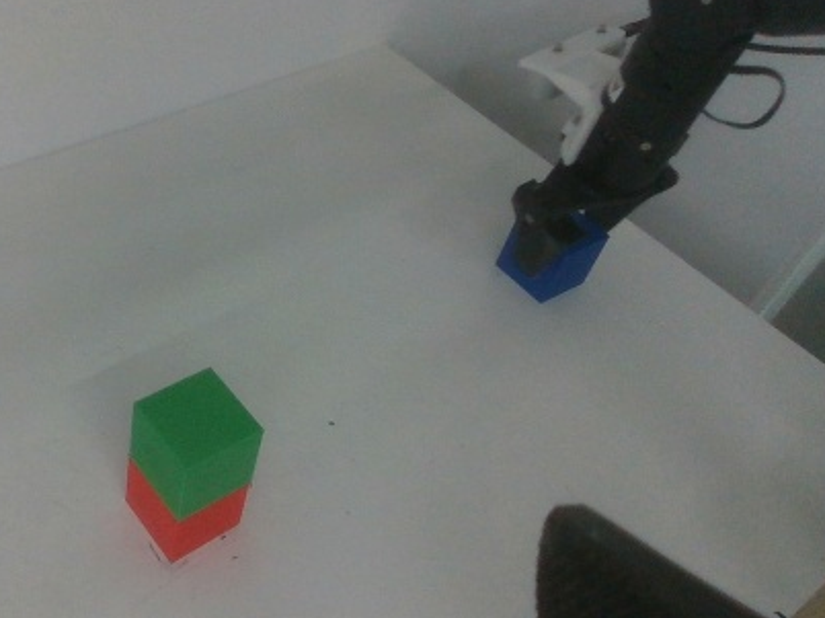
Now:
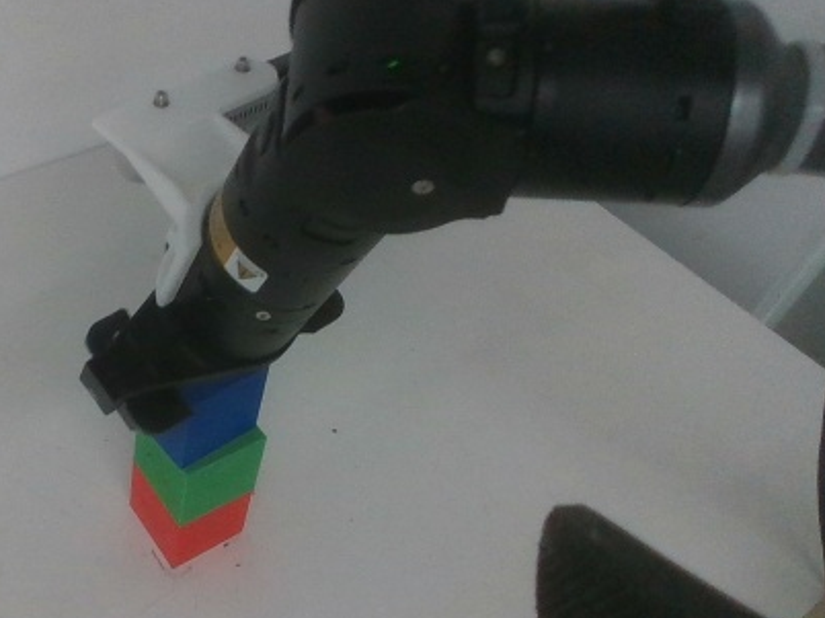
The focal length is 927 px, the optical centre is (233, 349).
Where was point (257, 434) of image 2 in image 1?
[255, 427]
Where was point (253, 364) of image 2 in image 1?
moved
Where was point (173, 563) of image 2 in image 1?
[170, 557]
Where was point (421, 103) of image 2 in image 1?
moved
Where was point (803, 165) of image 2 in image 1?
moved
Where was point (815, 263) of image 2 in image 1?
[812, 255]
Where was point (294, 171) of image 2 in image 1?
moved
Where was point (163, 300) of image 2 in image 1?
moved
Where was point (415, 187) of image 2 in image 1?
moved
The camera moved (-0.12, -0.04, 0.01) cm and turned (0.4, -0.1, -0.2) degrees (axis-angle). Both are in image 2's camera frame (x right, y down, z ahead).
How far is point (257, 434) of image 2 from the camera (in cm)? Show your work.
In image 1: (255, 427)
Lens distortion: small
With the camera's turn undone = (255, 427) rotated by (-0.4, 0.1, 0.2) degrees = (256, 434)
Disparity in x = 256 − 257 = -1 px, too small to triangulate
Depth ≈ 47.6 cm
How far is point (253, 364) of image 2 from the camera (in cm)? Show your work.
In image 1: it moved, so can't triangulate
Depth ≈ 37.5 cm
